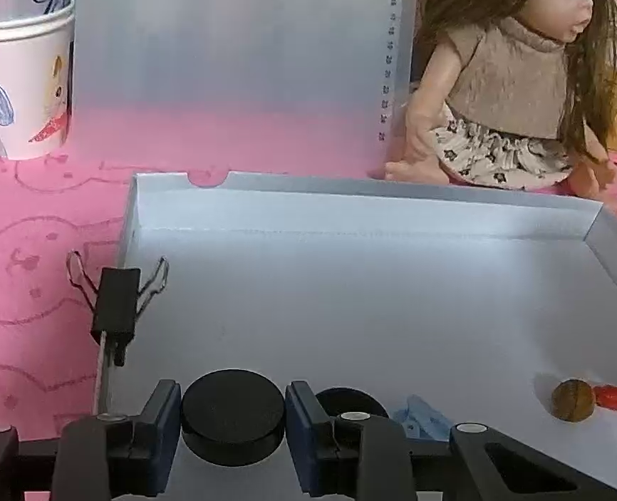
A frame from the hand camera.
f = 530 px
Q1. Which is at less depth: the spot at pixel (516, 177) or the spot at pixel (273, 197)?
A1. spot at pixel (273, 197)

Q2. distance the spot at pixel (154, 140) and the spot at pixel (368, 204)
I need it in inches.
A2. 5.7

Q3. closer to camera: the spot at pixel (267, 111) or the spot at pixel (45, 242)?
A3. spot at pixel (45, 242)

